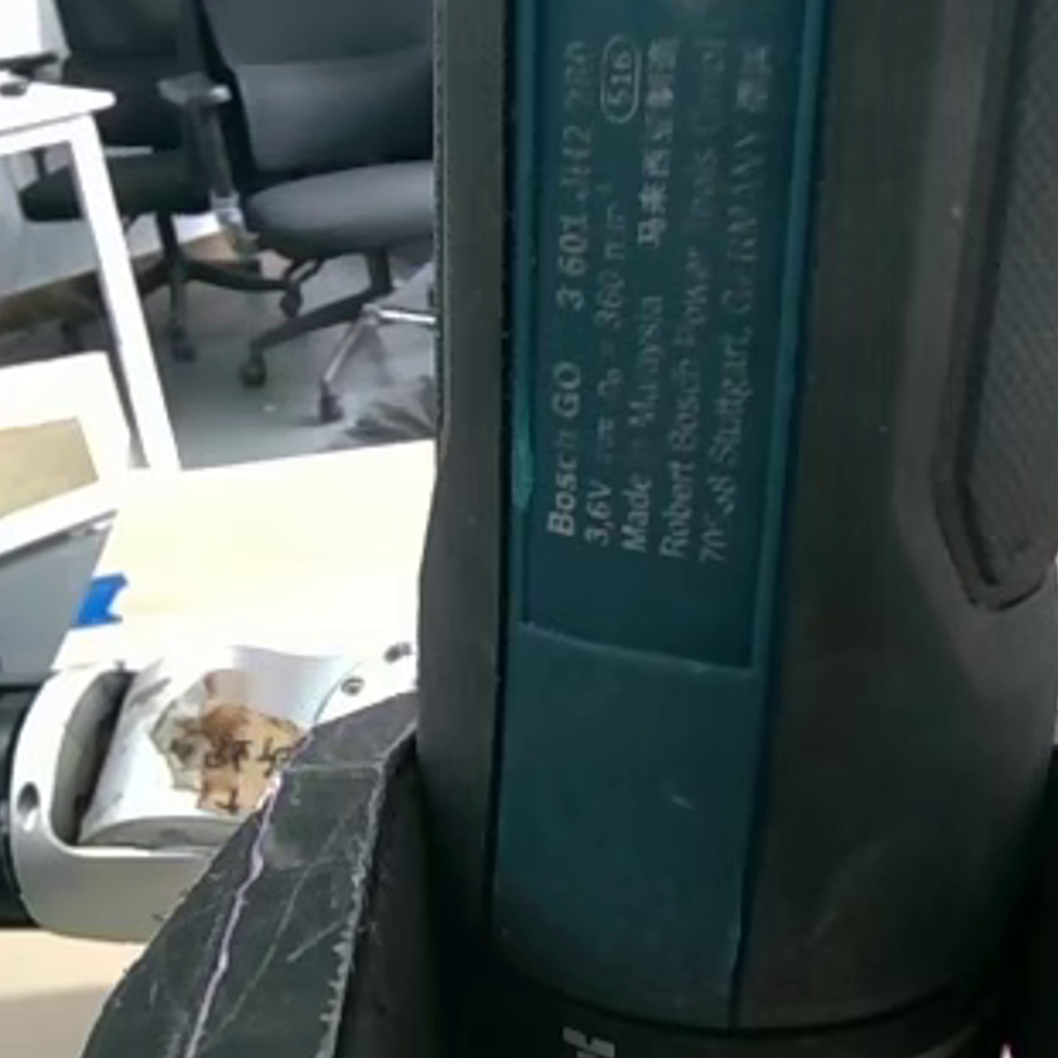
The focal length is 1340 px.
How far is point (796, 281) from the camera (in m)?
0.06
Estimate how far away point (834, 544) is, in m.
0.06
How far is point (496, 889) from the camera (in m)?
0.07
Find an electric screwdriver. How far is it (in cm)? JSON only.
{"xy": [796, 35], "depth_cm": 5.7}
